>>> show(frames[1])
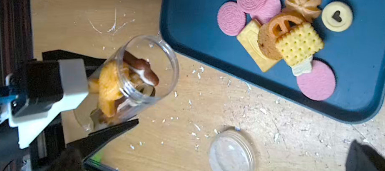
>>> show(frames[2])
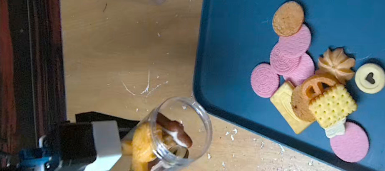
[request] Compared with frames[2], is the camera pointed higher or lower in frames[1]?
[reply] lower
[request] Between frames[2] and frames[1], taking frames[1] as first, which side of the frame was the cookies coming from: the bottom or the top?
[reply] the top
